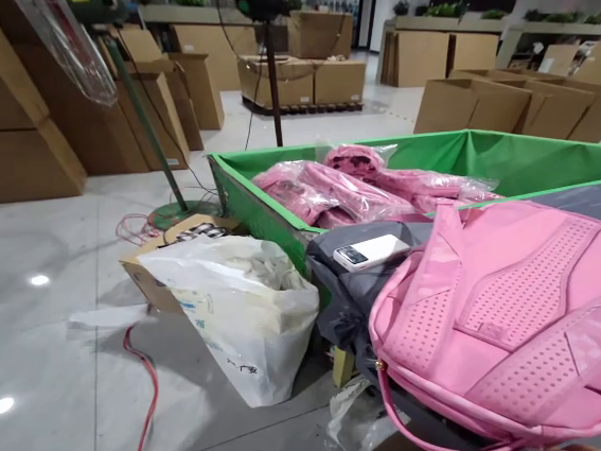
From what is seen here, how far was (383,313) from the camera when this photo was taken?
0.387 metres

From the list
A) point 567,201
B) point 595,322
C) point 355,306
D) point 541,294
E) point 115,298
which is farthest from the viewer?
point 115,298

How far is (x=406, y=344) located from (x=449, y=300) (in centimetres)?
9.6

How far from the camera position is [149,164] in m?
2.817

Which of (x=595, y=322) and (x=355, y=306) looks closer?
(x=595, y=322)

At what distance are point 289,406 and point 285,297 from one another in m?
0.566

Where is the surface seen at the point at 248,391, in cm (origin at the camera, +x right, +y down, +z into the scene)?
(-16.2, 66.2, 90.9)

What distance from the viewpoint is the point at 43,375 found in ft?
3.726

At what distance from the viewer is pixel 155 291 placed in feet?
4.414

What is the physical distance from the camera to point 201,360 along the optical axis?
1.151m

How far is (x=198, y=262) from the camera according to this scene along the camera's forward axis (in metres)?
0.805

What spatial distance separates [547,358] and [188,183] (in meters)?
2.171

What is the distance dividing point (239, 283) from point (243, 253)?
21.9 cm

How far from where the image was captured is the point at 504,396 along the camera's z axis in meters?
0.260

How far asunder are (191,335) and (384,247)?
40.61 inches

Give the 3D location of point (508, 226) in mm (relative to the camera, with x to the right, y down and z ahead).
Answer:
(343, 1, 534)

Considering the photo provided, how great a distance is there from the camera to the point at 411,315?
35.7cm

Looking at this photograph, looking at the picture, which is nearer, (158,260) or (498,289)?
(498,289)

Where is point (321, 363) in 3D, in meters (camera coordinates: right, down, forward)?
(0.070, 0.647, 1.080)

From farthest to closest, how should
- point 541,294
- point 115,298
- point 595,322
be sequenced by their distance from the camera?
point 115,298 > point 541,294 > point 595,322

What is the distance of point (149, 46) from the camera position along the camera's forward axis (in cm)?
432.0

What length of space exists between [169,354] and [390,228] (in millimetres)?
1046

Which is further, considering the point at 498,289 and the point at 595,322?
the point at 498,289
